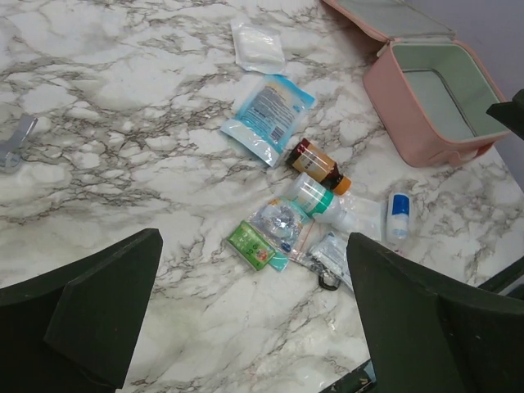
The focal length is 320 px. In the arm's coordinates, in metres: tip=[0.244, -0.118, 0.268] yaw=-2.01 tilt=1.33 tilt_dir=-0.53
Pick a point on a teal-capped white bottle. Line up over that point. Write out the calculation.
Teal-capped white bottle: pixel (315, 196)
Spot straight below the gripper: (179, 305)
Gap right in the picture ≈ 0.161 m
Gap up in the picture ≈ 0.145 m
Picture right, in the arm's axes = (cos(yaw), sin(yaw)) = (cos(-2.01), sin(-2.01)) = (-0.425, -0.905)
Picture up, in the arm's axes = (-sin(yaw), cos(yaw)) = (0.905, -0.425)
Move = gap right · picture right + gap up · picture up = 0.161 · (-0.425, -0.905) + 0.145 · (0.905, -0.425) = (0.063, -0.207) m
New position = tip + move = (0.244, -0.118) + (0.063, -0.207) = (0.307, -0.325) m
Length of the move = √(0.063² + (-0.207)²) = 0.216 m
Lined up before moving (within 0.02 m)? 0.216 ≥ 0.02, so no
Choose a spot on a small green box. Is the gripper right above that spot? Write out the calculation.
Small green box: pixel (252, 246)
Spot straight below the gripper: (179, 305)
Gap right in the picture ≈ 0.079 m
Gap up in the picture ≈ 0.071 m
Picture right, in the arm's axes = (cos(yaw), sin(yaw)) = (cos(-2.01), sin(-2.01)) = (-0.425, -0.905)
Picture up, in the arm's axes = (-sin(yaw), cos(yaw)) = (0.905, -0.425)
Move = gap right · picture right + gap up · picture up = 0.079 · (-0.425, -0.905) + 0.071 · (0.905, -0.425) = (0.031, -0.102) m
New position = tip + move = (0.244, -0.118) + (0.031, -0.102) = (0.275, -0.220) m
Length of the move = √(0.031² + (-0.102)²) = 0.107 m
Lined up (within 0.02 m)? 0.107 ≥ 0.02, so no
